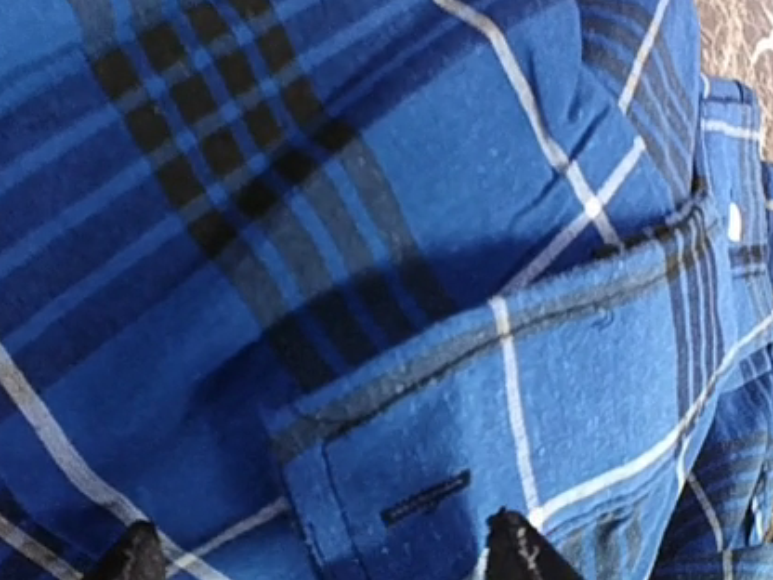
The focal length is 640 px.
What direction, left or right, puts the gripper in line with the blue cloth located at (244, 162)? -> That's left.
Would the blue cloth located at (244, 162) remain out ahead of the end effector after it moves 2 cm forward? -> yes
